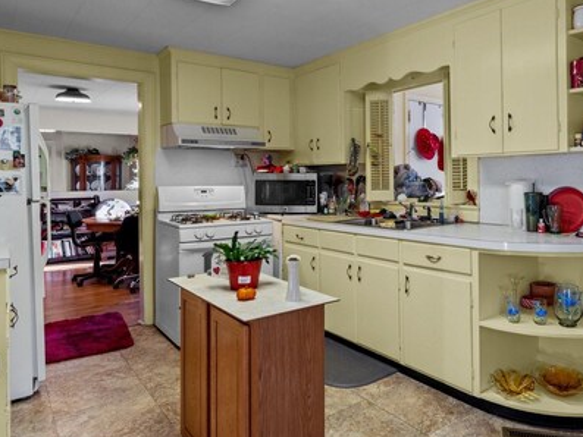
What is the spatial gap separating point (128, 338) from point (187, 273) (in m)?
0.82

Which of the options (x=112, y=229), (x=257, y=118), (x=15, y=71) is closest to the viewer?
(x=15, y=71)

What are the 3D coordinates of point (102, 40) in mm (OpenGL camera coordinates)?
(-1478, 1419, -3840)

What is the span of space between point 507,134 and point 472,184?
0.60 metres

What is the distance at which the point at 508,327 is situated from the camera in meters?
2.32

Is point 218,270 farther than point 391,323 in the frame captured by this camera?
No

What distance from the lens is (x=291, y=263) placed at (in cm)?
180

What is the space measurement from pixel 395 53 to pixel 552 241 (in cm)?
192

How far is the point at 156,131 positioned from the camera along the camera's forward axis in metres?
4.27

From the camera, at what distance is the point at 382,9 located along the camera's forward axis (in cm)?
301

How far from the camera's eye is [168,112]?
13.5 feet

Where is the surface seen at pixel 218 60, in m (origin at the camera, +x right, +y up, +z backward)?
(-0.64, 1.42, -4.22)

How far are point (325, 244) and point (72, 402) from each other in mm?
1885

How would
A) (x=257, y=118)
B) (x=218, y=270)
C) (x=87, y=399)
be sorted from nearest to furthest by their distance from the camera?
(x=218, y=270)
(x=87, y=399)
(x=257, y=118)

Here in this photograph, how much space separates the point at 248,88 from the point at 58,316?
9.39 feet

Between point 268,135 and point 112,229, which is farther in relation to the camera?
point 112,229

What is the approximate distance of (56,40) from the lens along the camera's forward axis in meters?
3.82

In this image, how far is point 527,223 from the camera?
271cm

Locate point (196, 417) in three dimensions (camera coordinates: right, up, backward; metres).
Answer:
(-0.41, -0.88, -2.15)

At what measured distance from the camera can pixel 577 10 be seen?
230 centimetres

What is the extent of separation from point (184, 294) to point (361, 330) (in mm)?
1489

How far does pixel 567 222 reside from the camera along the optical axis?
260cm

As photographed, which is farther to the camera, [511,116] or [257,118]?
[257,118]
